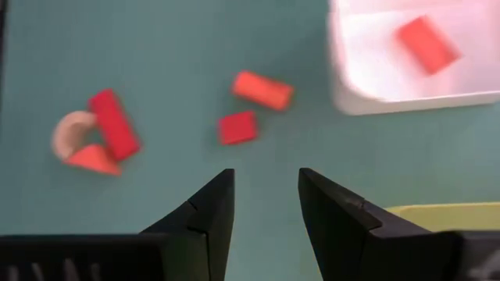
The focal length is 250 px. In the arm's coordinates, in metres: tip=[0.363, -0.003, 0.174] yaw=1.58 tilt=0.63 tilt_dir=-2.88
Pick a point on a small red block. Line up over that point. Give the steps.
Small red block: pixel (237, 124)
Where the gripper would land: (286, 193)
Error right in the image ≈ -0.051 m
Error up in the image ≈ 0.074 m
Image right, in the arm's axes = (cos(yaw), sin(yaw)) = (cos(1.58), sin(1.58)) = (-0.009, 1.000)
Image up, in the arm's axes = (-sin(yaw), cos(yaw)) = (-1.000, -0.009)
Move = error right * image right + error up * image up = -0.051 * (-0.009, 1.000) + 0.074 * (-1.000, -0.009) = (-0.074, -0.052) m
Target = tip + move = (0.363, -0.003) + (-0.074, -0.052) = (0.289, -0.055) m
Distance to move = sqrt((-0.074)^2 + (-0.052)^2) = 0.090 m
Lined up to begin with (within 0.02 m)? 0.090 >= 0.02, so no
